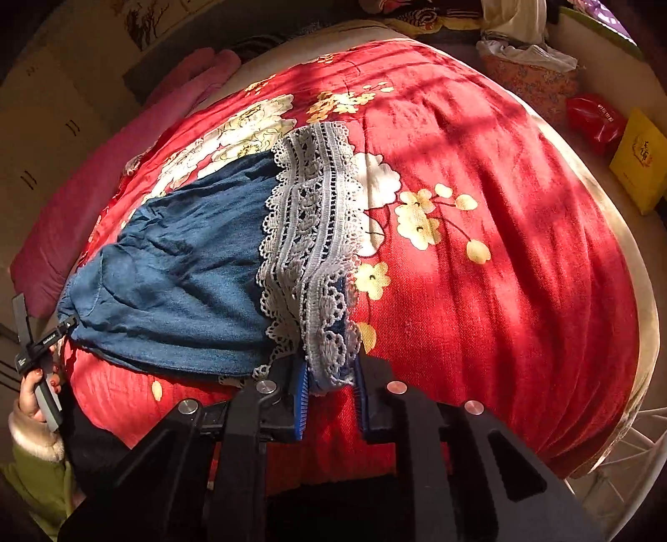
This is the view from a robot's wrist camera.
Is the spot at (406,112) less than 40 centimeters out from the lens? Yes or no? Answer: Yes.
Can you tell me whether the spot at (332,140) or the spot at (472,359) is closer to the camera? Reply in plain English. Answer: In this photo, of the spot at (332,140) and the spot at (472,359), the one closer to the camera is the spot at (472,359).
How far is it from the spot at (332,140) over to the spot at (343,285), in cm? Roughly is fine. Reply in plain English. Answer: The estimated distance from the spot at (343,285) to the spot at (332,140) is 13 centimeters.
